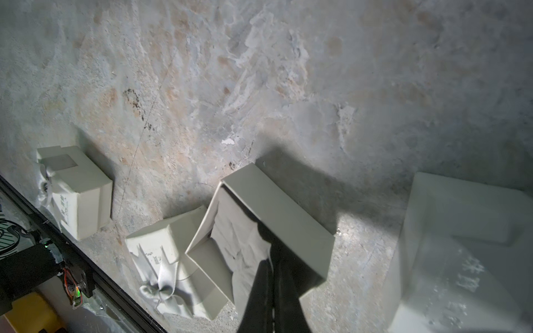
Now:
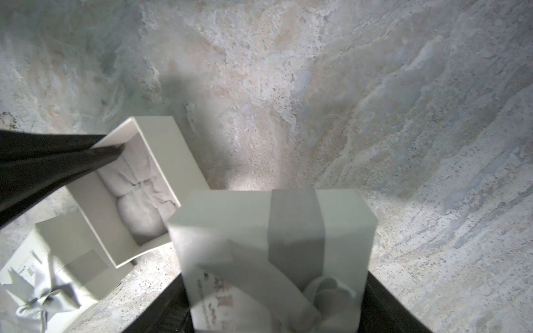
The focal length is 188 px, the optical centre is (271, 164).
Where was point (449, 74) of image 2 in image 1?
out of view
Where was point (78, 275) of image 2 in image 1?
[198, 289]
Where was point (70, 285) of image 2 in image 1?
[190, 295]
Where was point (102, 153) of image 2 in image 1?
moved
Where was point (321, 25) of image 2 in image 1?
out of view
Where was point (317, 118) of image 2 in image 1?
out of view
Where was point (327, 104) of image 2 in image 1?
out of view
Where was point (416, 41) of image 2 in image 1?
out of view
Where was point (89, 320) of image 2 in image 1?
hidden
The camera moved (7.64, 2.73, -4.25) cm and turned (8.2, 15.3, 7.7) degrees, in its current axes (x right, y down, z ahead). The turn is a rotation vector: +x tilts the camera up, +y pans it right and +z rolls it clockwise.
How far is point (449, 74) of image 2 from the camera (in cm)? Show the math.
In image 1: out of view, so can't triangulate
Estimated depth ≈ 12.4 cm
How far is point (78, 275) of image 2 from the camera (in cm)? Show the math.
In image 1: (198, 289)
Lens distortion: small, but non-square pixels can throw off triangulation
Estimated depth ≈ 14.5 cm
